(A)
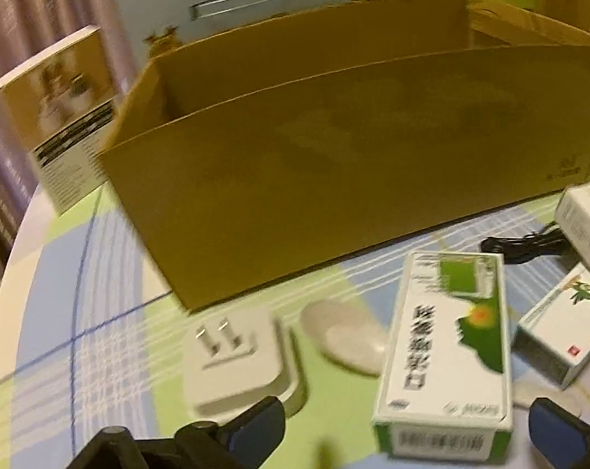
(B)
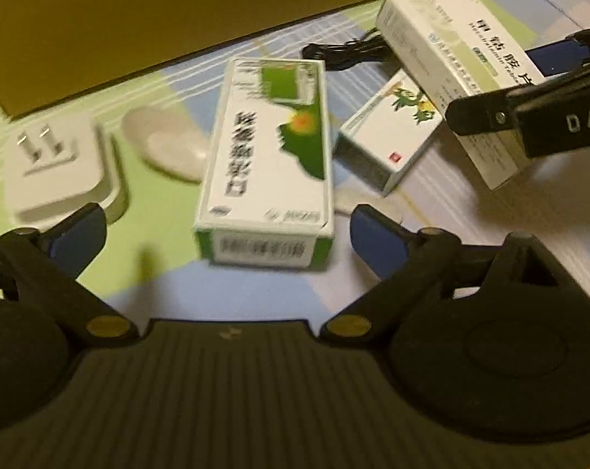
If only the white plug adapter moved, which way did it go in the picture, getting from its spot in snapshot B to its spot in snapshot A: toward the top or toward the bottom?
Toward the bottom.
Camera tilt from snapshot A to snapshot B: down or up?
Down.
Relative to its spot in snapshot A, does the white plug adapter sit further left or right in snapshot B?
Left.
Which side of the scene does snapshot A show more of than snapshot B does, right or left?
Left.
